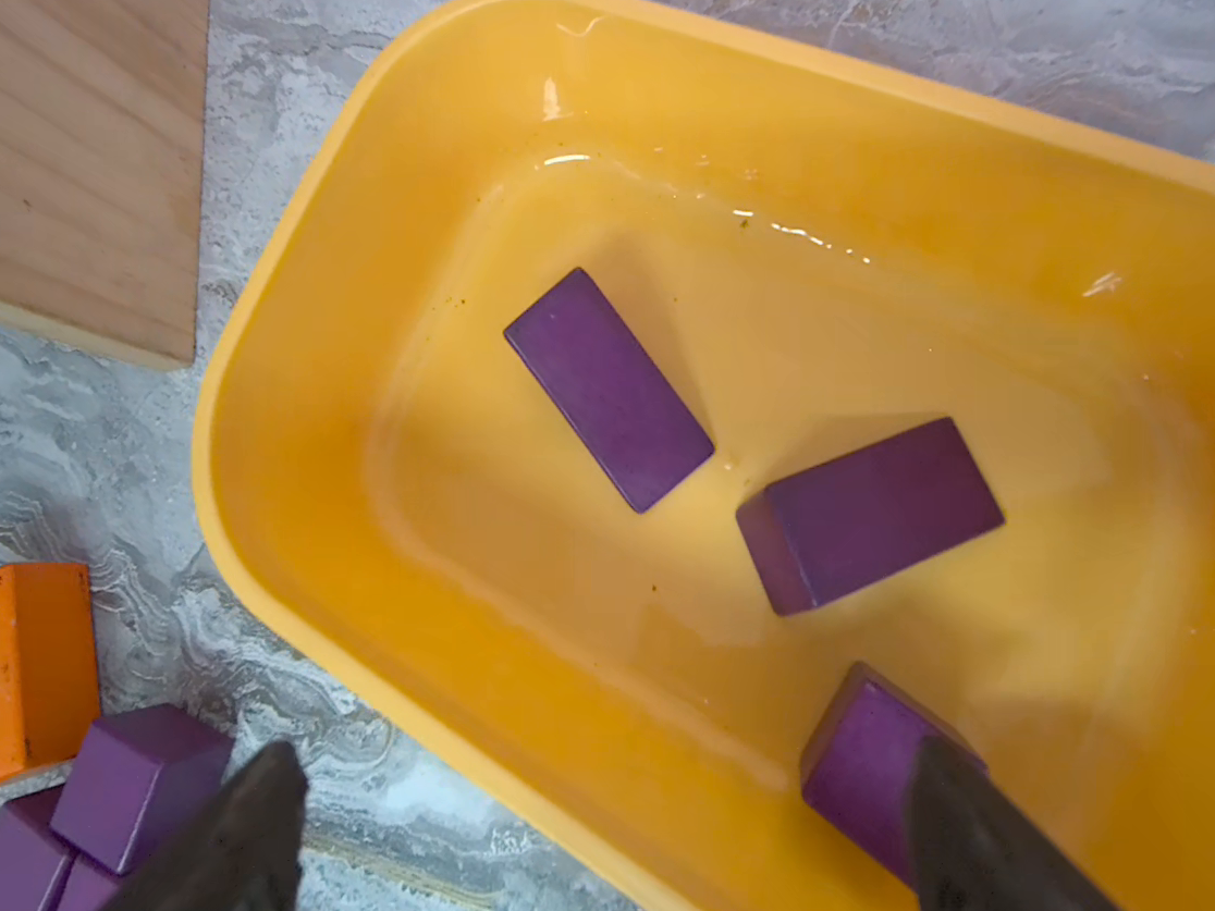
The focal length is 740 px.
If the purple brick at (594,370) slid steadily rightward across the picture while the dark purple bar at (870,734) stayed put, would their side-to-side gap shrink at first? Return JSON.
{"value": "yes"}
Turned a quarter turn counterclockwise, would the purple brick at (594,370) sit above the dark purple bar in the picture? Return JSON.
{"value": "no"}
